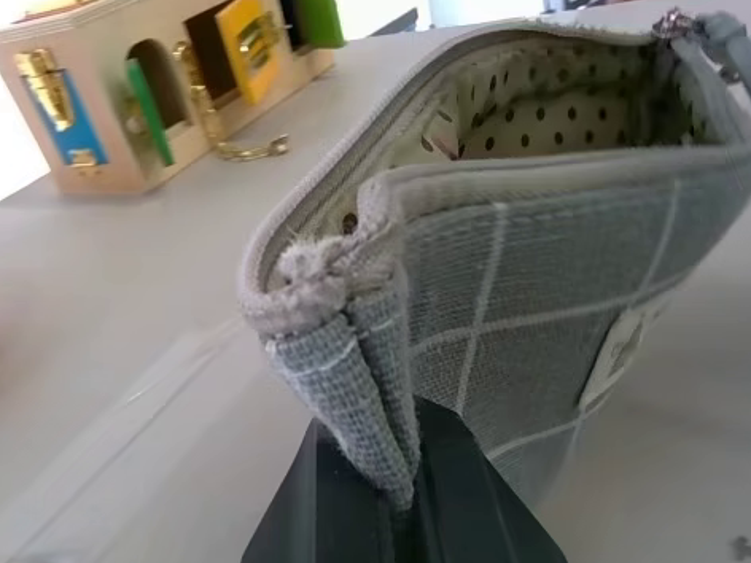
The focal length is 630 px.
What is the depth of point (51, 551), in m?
0.218
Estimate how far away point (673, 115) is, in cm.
13.7
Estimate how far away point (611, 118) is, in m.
0.150
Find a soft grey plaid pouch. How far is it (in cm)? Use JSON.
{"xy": [482, 255], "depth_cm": 9.1}
